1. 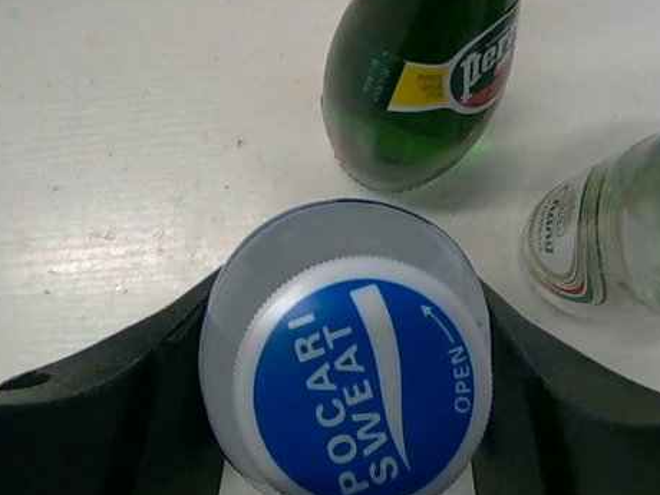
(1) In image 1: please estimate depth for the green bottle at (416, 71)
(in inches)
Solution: 6.3 in
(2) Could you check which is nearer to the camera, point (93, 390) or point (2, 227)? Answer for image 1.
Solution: point (93, 390)
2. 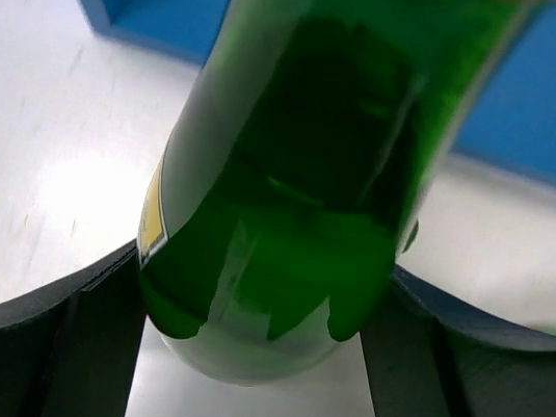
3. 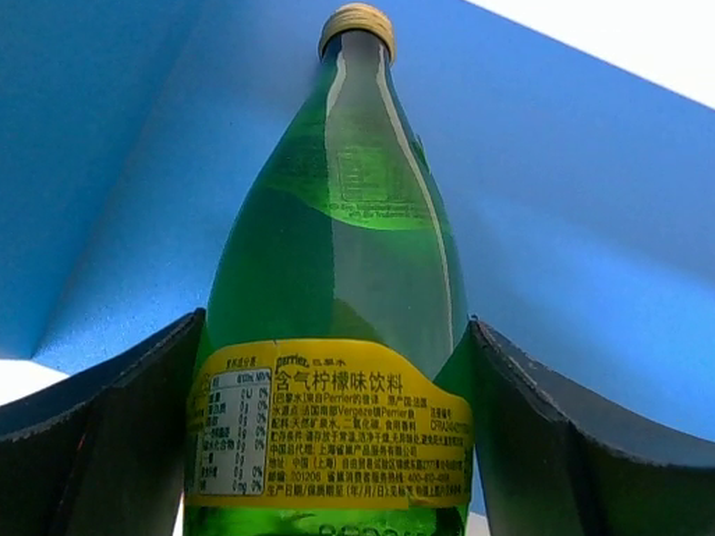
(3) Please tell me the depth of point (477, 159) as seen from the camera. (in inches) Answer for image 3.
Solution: 8.6 in
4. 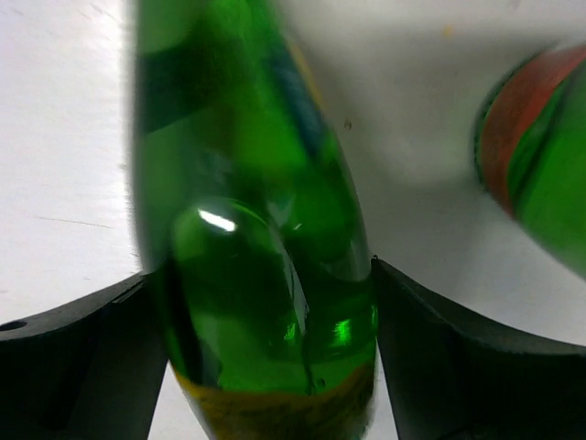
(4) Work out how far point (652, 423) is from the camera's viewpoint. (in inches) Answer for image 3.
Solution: 3.0 in
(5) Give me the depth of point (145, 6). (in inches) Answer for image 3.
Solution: 5.9 in
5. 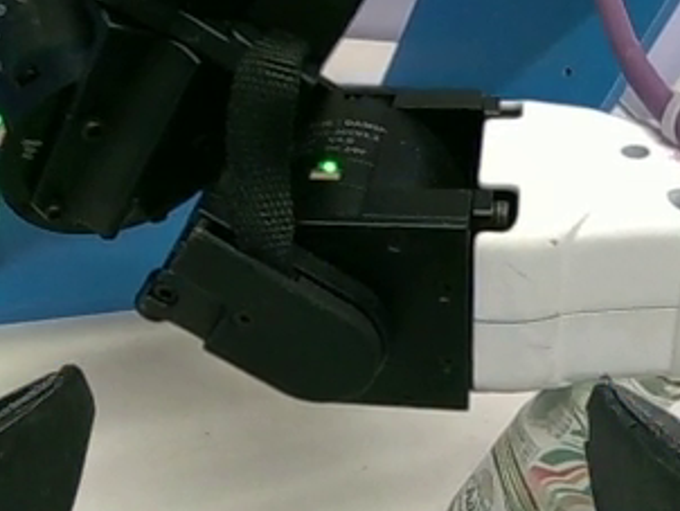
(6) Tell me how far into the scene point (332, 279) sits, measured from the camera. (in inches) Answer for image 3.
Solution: 3.9 in
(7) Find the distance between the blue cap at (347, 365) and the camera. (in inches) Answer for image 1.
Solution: 3.3 in
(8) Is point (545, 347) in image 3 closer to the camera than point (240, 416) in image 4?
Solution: no
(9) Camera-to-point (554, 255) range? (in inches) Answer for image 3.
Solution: 8.6 in
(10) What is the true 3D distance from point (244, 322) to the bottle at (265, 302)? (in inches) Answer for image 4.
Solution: 0.4 in
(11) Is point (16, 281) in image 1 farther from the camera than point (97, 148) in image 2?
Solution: yes
